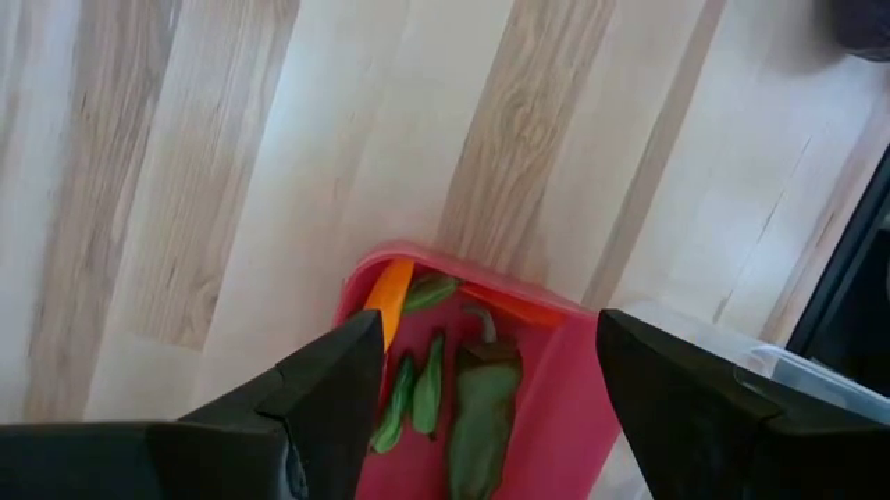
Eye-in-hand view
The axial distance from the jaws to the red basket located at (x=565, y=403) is 3.3 in.
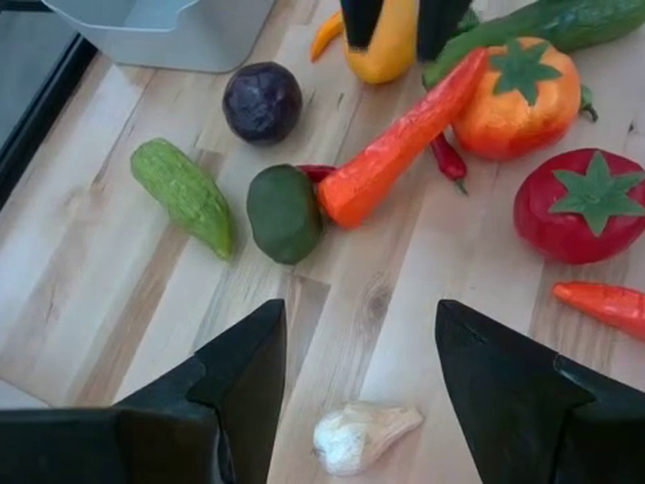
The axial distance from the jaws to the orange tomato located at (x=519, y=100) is 7.2 in.
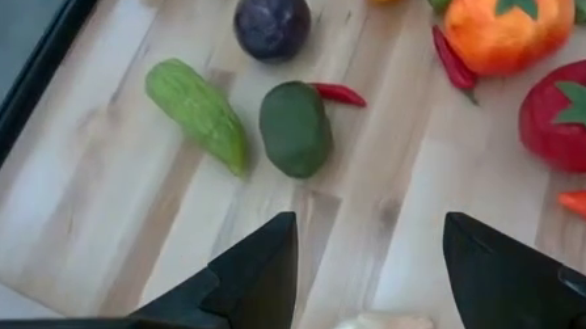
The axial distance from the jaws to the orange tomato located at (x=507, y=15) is 7.3 in.
